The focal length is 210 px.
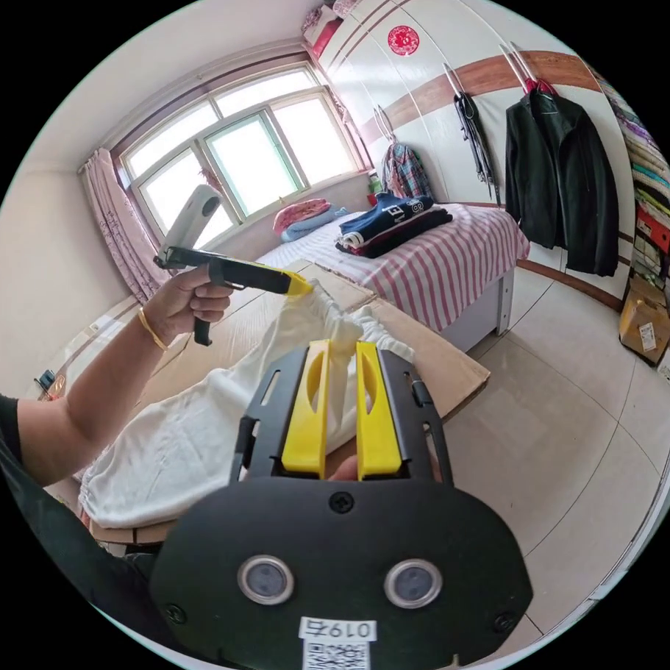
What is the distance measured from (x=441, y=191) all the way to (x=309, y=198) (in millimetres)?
1982

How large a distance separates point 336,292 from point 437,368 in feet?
1.361

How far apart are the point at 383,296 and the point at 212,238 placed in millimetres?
3448

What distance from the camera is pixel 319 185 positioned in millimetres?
2934

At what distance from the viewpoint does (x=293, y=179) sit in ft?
9.666

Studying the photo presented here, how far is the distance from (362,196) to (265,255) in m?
1.976

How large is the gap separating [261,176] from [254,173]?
136 millimetres

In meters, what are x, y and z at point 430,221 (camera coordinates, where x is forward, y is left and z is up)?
(0.812, -0.438, 0.533)

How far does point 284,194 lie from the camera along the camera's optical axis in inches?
118.76

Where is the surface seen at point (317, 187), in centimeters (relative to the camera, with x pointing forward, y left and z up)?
(290.6, 31.1, 243.5)

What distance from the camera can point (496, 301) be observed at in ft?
3.391

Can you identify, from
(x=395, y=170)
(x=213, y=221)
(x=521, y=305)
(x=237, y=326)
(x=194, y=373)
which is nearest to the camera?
(x=194, y=373)

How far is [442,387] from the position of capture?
0.905 feet

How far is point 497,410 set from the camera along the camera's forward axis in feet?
2.821

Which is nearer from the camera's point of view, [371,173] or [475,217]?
[475,217]

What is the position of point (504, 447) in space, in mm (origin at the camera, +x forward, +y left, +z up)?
(707, -830, -549)

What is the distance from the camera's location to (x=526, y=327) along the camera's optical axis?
111.1 centimetres

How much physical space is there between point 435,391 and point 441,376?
3.0 cm

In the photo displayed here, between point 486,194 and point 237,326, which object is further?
point 486,194

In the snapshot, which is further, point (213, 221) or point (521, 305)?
point (213, 221)

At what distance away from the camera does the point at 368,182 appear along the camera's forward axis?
3013 millimetres

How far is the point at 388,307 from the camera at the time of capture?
1.571 ft

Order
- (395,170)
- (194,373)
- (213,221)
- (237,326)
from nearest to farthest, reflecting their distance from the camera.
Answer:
1. (194,373)
2. (237,326)
3. (395,170)
4. (213,221)
